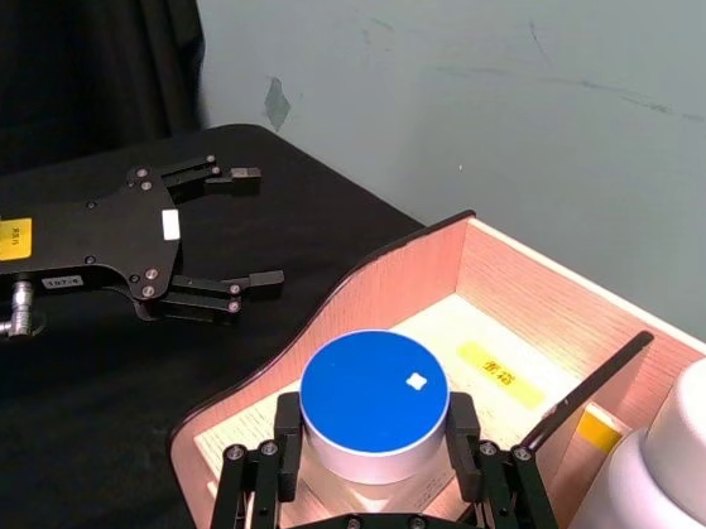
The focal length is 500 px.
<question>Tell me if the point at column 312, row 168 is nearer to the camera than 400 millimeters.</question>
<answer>no</answer>
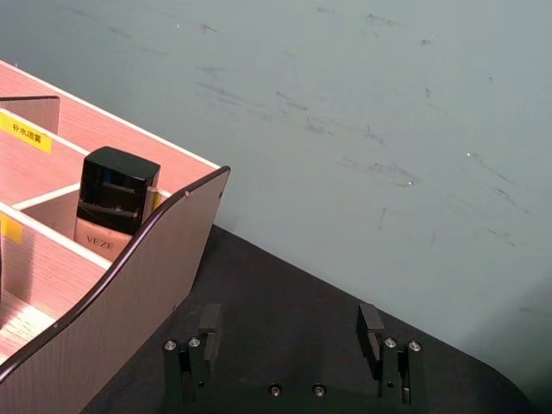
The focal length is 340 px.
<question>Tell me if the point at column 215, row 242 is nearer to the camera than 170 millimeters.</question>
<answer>no</answer>
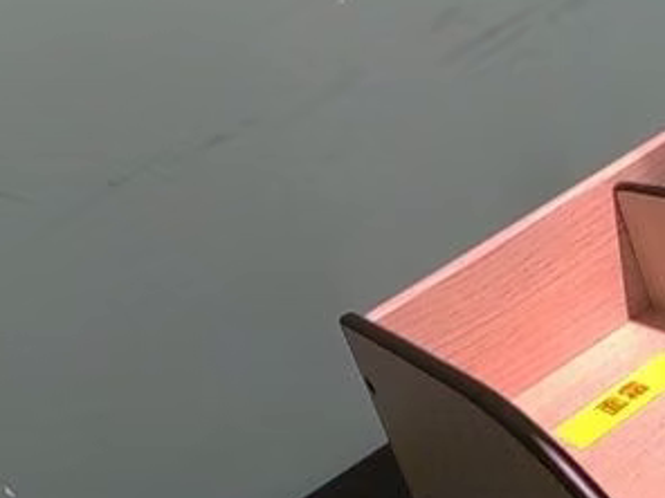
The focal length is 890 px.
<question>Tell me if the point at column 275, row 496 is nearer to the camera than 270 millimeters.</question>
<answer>no</answer>
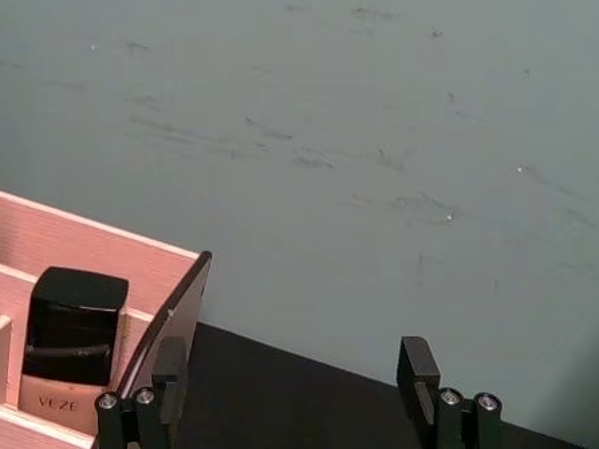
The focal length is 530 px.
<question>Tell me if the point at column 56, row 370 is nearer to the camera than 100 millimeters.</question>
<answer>no</answer>
